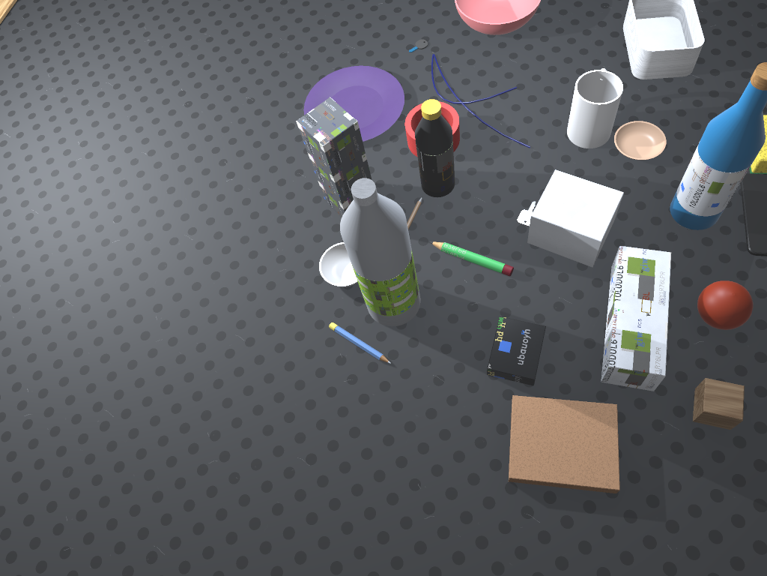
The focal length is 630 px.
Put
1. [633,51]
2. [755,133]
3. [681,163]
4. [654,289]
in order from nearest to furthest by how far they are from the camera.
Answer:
[755,133] → [654,289] → [681,163] → [633,51]

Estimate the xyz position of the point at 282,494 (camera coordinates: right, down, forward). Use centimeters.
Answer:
(-14.7, 29.8, 91.5)

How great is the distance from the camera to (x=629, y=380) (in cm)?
89.7

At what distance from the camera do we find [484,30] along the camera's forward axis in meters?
1.23

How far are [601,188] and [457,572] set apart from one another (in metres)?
0.60

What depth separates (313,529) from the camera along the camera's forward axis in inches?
34.93

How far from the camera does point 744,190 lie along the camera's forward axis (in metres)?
1.03

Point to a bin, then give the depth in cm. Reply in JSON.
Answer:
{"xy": [662, 34], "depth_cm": 121.7}

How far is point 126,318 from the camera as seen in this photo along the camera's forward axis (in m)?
1.09

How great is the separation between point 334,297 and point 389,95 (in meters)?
0.44

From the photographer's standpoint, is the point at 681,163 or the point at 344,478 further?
the point at 681,163

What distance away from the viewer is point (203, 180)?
3.951 feet

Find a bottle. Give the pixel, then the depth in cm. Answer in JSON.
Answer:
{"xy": [435, 151], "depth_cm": 100.5}

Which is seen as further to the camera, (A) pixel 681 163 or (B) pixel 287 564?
(A) pixel 681 163

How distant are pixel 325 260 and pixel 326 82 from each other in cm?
41.2

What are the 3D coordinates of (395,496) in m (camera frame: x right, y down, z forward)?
(0.017, 0.293, 0.893)

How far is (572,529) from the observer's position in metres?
0.84

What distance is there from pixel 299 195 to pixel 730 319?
2.389ft

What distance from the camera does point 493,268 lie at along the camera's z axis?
1.02m
